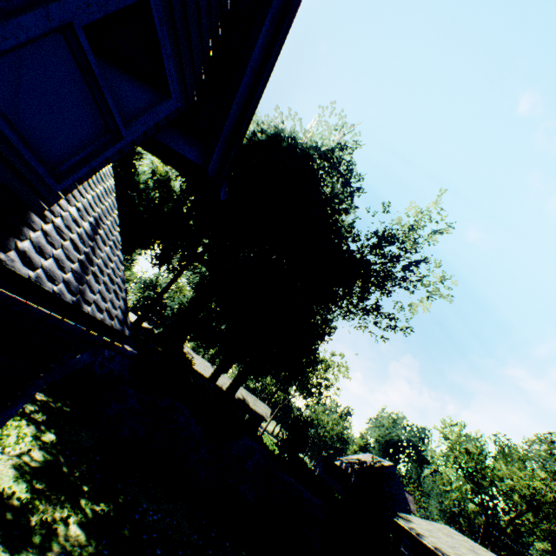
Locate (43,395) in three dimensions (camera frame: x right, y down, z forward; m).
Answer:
(-8.46, 4.25, 10.05)

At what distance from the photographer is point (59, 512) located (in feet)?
18.9

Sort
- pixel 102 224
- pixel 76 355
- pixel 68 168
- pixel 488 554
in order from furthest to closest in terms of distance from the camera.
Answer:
1. pixel 488 554
2. pixel 76 355
3. pixel 102 224
4. pixel 68 168

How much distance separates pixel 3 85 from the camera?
14.8ft

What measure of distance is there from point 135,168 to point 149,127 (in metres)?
50.8

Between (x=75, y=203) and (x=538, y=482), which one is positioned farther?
(x=538, y=482)

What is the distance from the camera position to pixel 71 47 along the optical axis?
1.87m

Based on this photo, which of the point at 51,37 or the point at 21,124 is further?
the point at 51,37

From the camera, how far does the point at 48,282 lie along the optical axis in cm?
219

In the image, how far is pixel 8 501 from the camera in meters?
5.17

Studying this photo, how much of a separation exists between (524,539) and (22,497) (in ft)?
298

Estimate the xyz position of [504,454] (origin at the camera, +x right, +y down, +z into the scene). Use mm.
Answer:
(29281, 22874, 35969)

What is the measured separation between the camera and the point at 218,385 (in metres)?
48.6

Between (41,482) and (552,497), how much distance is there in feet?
172

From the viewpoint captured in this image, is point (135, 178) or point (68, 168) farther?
point (135, 178)

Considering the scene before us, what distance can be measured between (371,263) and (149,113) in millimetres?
18014

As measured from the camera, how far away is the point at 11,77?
4594 millimetres

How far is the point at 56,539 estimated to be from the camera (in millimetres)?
5148

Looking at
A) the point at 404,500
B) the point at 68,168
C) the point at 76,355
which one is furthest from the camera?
the point at 404,500

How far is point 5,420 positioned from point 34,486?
501cm

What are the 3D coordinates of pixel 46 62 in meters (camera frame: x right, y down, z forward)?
(-2.45, -2.29, 2.94)

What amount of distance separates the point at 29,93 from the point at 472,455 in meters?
51.6

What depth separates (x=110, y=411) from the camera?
11.3 m
